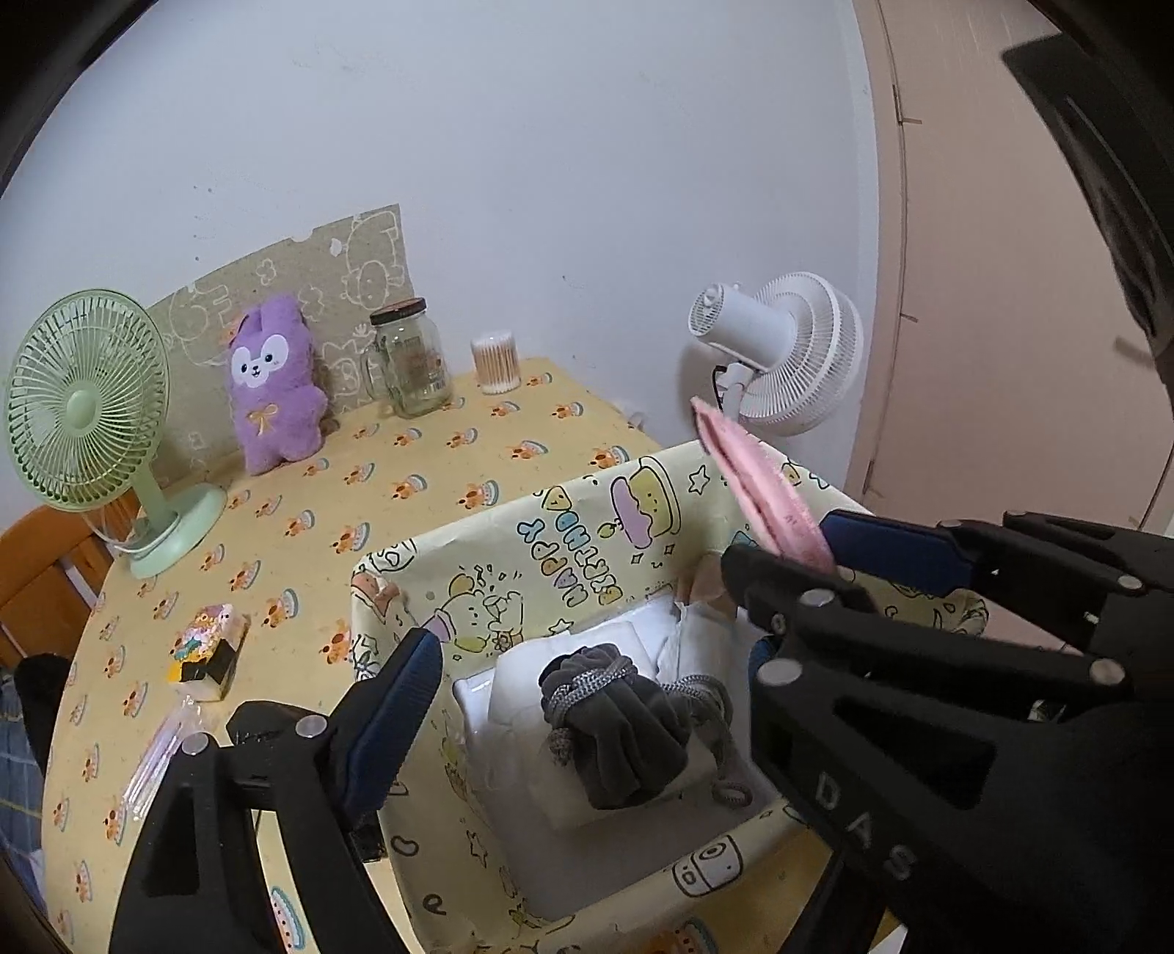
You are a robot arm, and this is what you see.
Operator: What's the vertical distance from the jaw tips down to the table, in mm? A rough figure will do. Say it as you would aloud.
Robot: ninety millimetres
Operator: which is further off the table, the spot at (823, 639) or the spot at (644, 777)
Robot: the spot at (823, 639)
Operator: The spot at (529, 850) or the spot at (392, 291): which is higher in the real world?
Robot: the spot at (392, 291)
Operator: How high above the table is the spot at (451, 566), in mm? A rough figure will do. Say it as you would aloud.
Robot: seventy-nine millimetres
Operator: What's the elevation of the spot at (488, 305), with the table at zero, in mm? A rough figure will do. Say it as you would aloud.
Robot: ninety-seven millimetres
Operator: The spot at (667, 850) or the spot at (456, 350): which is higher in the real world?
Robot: the spot at (456, 350)
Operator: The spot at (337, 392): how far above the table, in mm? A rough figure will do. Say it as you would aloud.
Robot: forty millimetres
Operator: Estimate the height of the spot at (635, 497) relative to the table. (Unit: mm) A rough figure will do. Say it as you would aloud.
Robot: seventy-nine millimetres
